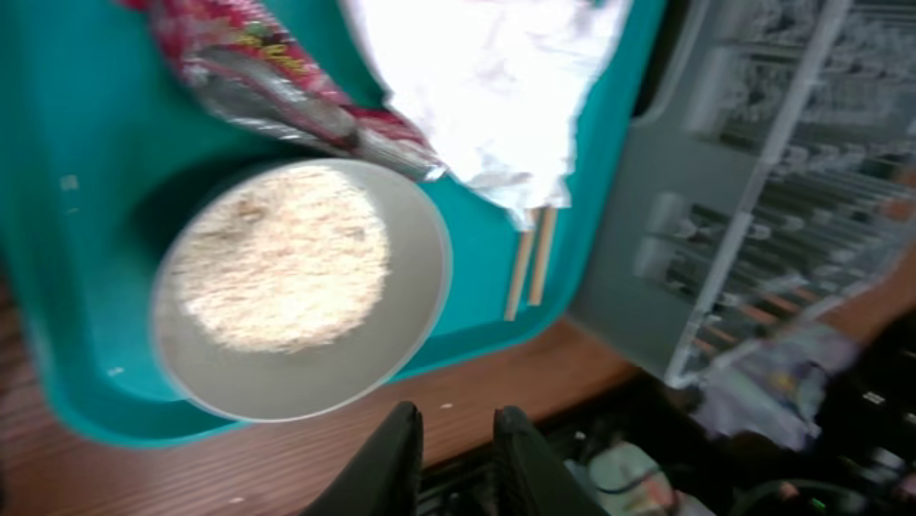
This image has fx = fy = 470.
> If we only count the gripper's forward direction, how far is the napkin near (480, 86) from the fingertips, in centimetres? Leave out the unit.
14.1
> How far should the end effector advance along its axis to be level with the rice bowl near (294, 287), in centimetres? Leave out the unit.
10.9
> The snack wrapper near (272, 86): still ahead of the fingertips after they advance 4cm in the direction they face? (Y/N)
Y
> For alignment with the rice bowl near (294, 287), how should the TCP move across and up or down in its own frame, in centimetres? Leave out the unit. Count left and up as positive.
+7.3, -3.0
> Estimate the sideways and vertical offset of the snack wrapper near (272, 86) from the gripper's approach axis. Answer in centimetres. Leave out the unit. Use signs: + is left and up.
+5.8, +5.7
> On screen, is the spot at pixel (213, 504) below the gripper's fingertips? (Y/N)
Y
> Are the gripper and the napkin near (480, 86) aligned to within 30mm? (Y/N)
N
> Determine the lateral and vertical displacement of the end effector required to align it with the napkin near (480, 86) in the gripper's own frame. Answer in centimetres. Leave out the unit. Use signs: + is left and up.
-0.9, +5.1
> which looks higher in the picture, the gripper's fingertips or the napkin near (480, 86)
the napkin near (480, 86)
